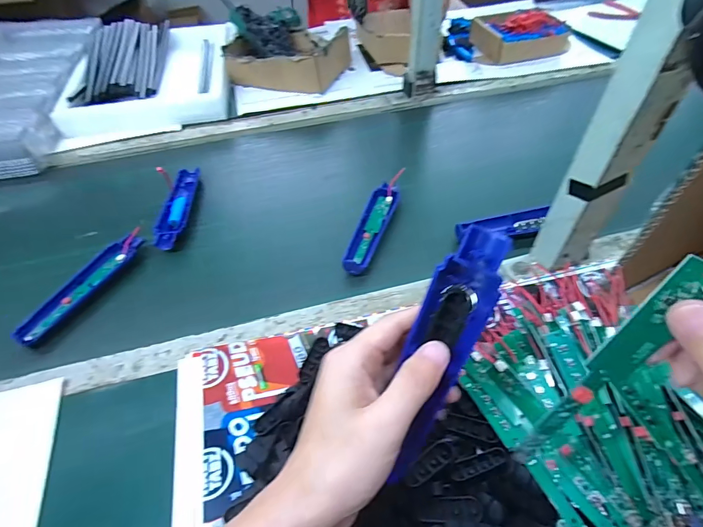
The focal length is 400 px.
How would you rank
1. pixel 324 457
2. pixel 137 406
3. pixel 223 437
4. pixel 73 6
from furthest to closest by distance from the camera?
pixel 73 6
pixel 137 406
pixel 223 437
pixel 324 457

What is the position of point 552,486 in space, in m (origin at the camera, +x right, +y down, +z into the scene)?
(0.156, 0.173, 0.312)

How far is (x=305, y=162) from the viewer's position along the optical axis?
28.32 inches

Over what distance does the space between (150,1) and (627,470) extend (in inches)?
99.90

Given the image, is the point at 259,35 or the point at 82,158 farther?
the point at 259,35

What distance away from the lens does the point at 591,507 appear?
30.1 centimetres

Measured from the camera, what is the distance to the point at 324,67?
774mm

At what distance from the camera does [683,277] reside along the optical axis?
0.556ft

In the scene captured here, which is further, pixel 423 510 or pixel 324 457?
pixel 423 510

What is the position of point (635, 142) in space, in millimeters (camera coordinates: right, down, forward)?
(247, -105, 349)

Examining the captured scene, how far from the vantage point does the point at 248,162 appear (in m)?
0.686

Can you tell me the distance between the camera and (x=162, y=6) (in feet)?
6.723

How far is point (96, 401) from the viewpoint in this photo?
1.272 feet

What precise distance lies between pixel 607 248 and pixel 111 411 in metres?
0.590

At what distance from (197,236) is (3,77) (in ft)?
2.101

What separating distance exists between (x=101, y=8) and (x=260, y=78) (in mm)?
1577

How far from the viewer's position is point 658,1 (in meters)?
0.289

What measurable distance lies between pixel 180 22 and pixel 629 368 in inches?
93.80

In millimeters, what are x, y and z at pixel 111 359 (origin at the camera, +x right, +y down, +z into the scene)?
(-257, 103, 431)

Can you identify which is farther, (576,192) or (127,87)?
(127,87)

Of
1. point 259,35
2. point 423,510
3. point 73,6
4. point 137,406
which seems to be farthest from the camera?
point 73,6

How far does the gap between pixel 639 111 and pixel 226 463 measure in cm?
45.3

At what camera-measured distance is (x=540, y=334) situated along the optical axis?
34.9cm
